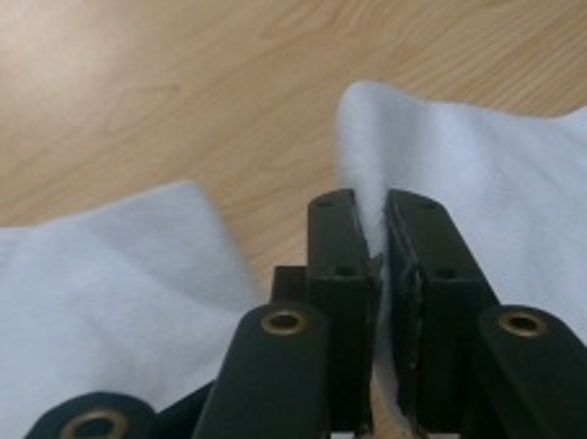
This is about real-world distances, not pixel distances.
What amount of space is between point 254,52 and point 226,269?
96 millimetres

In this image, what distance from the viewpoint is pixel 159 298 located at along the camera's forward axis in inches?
5.55

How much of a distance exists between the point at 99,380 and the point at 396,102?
0.109m

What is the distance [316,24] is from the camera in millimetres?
219

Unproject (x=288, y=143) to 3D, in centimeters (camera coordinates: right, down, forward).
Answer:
(-0.1, -2.5, 18.9)

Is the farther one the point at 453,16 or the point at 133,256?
the point at 453,16

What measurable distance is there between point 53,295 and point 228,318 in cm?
4.2

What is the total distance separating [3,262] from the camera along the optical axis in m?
0.162

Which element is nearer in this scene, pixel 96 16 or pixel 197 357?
pixel 197 357

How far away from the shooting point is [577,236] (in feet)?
0.512

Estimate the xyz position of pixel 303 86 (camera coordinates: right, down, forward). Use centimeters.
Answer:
(0.4, -4.7, 20.3)

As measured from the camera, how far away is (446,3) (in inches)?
8.78

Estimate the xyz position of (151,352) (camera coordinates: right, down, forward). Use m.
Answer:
(-0.033, 0.031, 0.131)

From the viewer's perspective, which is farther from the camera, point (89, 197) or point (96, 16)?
point (96, 16)

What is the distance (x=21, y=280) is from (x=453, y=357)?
110mm

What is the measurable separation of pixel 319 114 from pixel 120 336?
0.335 feet

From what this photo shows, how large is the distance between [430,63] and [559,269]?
0.095m

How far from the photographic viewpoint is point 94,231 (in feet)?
0.504

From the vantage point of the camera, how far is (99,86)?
0.207 m

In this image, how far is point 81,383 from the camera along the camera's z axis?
0.120 metres

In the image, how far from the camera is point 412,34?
21.4cm

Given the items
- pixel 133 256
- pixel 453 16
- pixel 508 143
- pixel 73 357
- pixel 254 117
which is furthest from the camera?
pixel 453 16

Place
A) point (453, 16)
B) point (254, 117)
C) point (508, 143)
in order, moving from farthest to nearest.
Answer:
1. point (453, 16)
2. point (254, 117)
3. point (508, 143)
